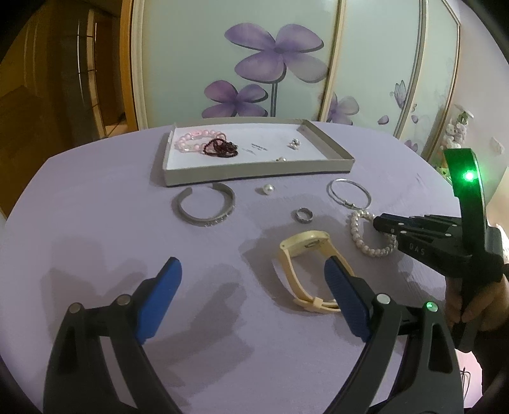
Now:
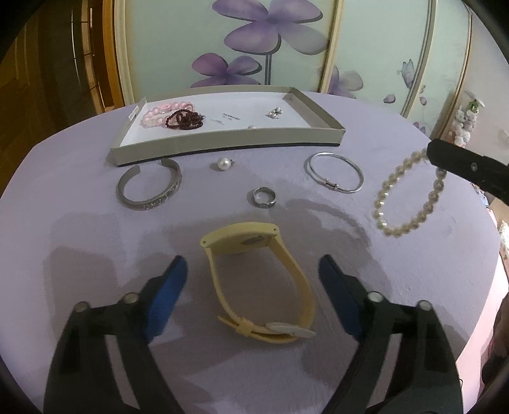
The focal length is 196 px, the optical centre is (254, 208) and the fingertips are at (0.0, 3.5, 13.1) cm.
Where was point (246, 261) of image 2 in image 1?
[303, 259]
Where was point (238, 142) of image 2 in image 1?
[275, 171]
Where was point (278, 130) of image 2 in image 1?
[305, 162]
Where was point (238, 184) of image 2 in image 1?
[282, 205]
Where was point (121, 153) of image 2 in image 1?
[172, 175]
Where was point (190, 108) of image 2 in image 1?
[223, 137]
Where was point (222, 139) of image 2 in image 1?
[263, 169]
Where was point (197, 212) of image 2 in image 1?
[256, 227]
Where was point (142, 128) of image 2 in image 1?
[179, 152]
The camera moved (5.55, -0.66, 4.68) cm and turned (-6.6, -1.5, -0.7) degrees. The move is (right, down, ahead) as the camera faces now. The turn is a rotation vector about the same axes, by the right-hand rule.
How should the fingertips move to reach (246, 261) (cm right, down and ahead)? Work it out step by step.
Match in image 1: (303, 259)
Lens distortion: small
Corrected for the turn = (303, 259) rotated by (6.6, 1.5, 0.7) degrees = (307, 236)
Shift in x = 307 - 246 = 61 px
Pixels from centre = 307 - 254 = 53 px
Depth = (focal length × move right - pixels from centre × move ahead) / shift = (196 × 5.55 - 53 × 4.68) / 61 = (1087.8 - 248.04) / 61 = 839.76 / 61 = 13.8 cm
Right of the camera = (x - centre x) × depth / focal length = (246 - 254) × 13.8 / 196 = -0.6 cm
Down from the camera = (y - centre y) × depth / focal length = (261 - 208) × 13.8 / 196 = 3.7 cm
From the fingertips = (right, down, depth) - fingertips = (-0.6, 3.7, 13.8) - (0.0, 3.5, 13.1) = (-0.6, 0.2, 0.7) cm
Would closing now pinch that exact spot? maybe
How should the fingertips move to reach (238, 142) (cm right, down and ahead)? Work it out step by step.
Match in image 1: (275, 171)
Lens distortion: small
Corrected for the turn = (275, 171) rotated by (6.6, 1.5, 0.7) degrees = (282, 147)
Shift in x = 282 - 238 = 44 px
Pixels from centre = 282 - 254 = 28 px
Depth = (focal length × move right - pixels from centre × move ahead) / shift = (196 × 5.55 - 28 × 4.68) / 44 = (1087.8 - 131.04) / 44 = 956.76 / 44 = 21.7 cm
Right of the camera ≈ -1.8 cm
Down from the camera ≈ -7.6 cm
From the fingertips = (right, down, depth) - fingertips = (-1.8, -7.6, 21.7) - (0.0, 3.5, 13.1) = (-1.8, -11.1, 8.6) cm
Would closing now pinch that exact spot? no
